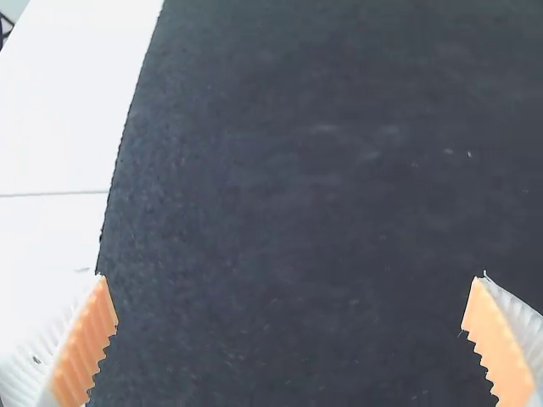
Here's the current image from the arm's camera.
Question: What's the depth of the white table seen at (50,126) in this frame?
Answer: 0.424 m.

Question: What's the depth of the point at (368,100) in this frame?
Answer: 0.407 m.

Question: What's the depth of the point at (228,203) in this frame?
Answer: 0.364 m.

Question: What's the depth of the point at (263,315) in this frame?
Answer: 0.325 m.

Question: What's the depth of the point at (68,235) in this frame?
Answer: 0.367 m.

